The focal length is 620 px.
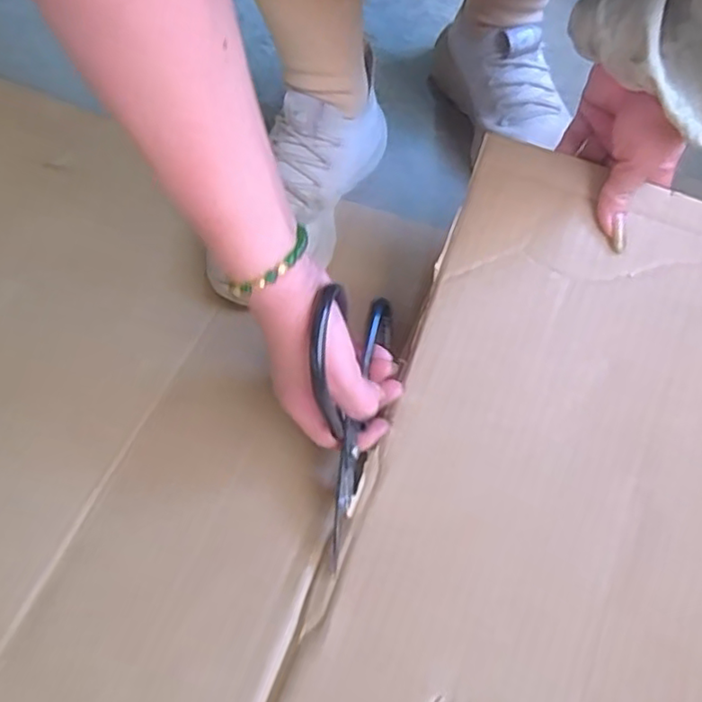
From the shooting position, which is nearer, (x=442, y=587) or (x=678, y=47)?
(x=678, y=47)

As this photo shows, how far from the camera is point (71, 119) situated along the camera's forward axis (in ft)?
2.30

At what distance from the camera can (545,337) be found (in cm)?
42.9

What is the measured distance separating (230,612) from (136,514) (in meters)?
0.10

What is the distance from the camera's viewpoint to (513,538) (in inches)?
15.77

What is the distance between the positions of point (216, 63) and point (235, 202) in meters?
0.06

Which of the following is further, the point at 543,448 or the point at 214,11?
the point at 543,448

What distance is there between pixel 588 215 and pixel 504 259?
65mm

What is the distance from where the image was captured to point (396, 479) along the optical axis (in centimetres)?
41.3

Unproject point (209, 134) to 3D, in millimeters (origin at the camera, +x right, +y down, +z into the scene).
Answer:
(-65, -99, 291)

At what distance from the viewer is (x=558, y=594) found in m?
0.38

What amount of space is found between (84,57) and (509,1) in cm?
41.6

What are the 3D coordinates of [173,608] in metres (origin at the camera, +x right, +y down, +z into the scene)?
(-0.113, 0.164, 0.394)

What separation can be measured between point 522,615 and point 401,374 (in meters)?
0.17

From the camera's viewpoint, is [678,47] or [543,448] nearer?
[678,47]

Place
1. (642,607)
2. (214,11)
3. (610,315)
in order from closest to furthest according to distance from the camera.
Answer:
(214,11), (642,607), (610,315)

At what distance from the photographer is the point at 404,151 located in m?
0.62

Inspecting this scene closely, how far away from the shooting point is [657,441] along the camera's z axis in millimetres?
405

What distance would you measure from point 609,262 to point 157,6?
32.4 cm

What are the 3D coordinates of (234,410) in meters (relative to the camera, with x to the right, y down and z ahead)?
(-0.088, 0.045, 0.470)

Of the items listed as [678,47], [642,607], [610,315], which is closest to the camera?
[678,47]

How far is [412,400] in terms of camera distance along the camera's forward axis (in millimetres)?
426

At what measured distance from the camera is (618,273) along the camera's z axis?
432 mm
